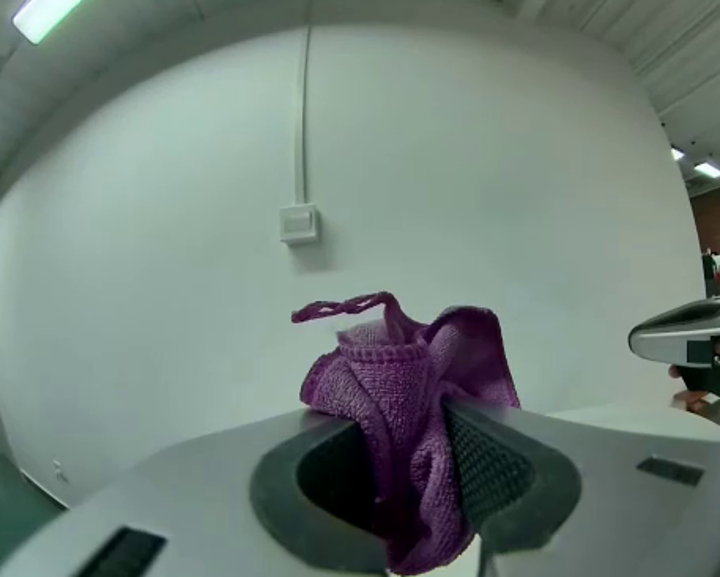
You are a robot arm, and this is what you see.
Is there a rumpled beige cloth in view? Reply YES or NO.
NO
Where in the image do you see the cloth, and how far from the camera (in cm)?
x=408, y=385, 9.0cm
